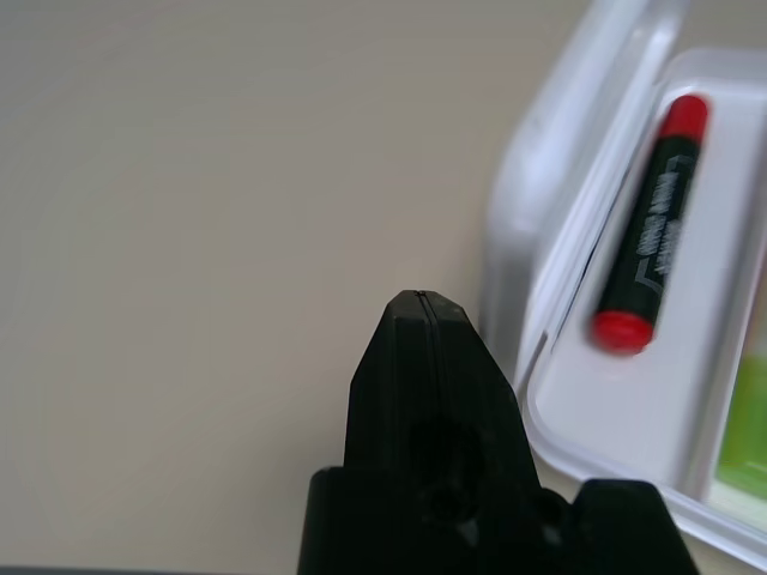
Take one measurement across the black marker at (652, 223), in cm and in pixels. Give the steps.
Real size: about 1.7 cm
Opposite edges: (630, 217), (680, 231)
Size in the image = sqrt((680 - 630)^2 + (231 - 217)^2) = 52 px
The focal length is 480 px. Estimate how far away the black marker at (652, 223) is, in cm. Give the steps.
Distance = focal length * real size / size in the image = 480 * 1.7 / 52 = 15.7 cm
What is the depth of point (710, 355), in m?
0.147
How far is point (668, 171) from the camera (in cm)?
17.4
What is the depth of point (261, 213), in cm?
23.6
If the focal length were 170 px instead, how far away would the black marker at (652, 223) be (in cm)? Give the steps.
Distance = focal length * real size / size in the image = 170 * 1.7 / 52 = 5.6 cm
